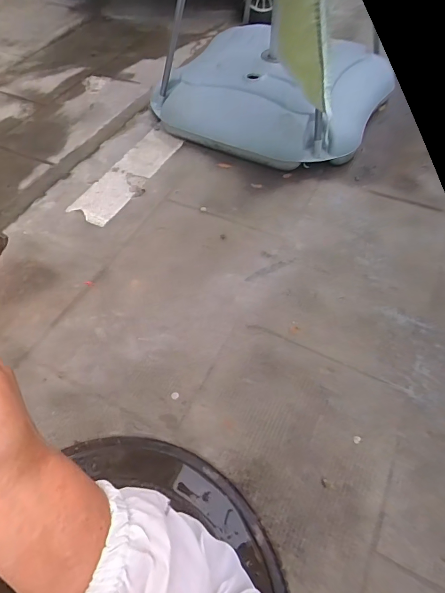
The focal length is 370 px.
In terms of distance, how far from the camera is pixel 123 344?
847 millimetres

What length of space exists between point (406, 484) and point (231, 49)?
1448mm

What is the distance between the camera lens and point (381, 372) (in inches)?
32.26

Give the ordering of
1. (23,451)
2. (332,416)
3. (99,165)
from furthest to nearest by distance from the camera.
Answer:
(99,165) → (332,416) → (23,451)

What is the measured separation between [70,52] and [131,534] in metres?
2.18

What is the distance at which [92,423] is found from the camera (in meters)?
0.76

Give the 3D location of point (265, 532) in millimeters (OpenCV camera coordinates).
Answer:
(75, 410, 639)

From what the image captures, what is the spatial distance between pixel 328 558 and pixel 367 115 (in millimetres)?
1273

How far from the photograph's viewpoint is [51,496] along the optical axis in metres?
0.22

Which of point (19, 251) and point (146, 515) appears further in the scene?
point (19, 251)

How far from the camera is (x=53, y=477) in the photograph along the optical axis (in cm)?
22.3

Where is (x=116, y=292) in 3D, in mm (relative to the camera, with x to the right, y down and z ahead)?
(-269, -9, 938)

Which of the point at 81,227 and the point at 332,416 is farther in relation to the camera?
the point at 81,227

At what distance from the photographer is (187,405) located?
76.6 centimetres

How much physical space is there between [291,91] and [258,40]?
15.70 inches

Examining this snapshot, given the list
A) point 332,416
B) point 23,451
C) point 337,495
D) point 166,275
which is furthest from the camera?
point 166,275

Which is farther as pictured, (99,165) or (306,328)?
(99,165)

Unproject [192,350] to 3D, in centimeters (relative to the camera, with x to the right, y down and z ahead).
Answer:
(-6.9, 12.5, 84.7)

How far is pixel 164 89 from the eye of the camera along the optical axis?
1.30 metres

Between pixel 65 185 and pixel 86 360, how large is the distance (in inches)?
25.63

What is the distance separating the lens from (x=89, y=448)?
731 mm

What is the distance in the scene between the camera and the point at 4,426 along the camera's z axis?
0.20m

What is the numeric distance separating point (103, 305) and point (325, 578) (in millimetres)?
715
